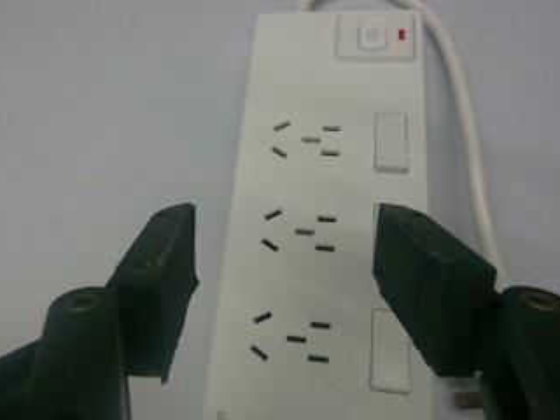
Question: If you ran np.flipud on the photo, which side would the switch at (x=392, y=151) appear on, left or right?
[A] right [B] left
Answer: A

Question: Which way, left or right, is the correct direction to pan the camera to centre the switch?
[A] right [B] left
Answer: A

